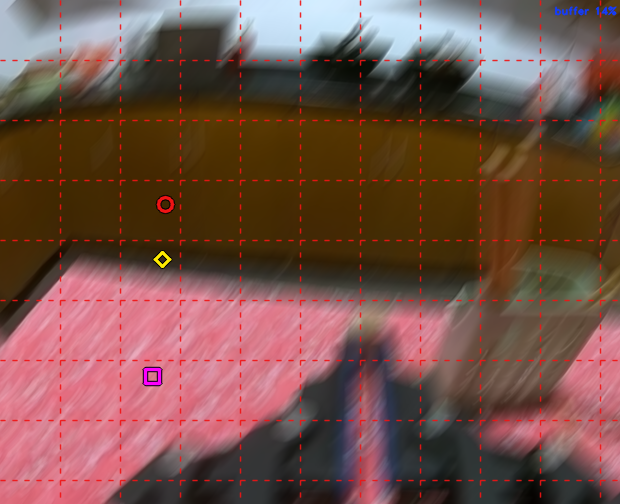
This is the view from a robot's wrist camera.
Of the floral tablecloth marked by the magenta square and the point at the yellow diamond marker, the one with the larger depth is the point at the yellow diamond marker.
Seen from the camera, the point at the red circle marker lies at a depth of 1.51 m.
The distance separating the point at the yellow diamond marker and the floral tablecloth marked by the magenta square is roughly 1.47 m.
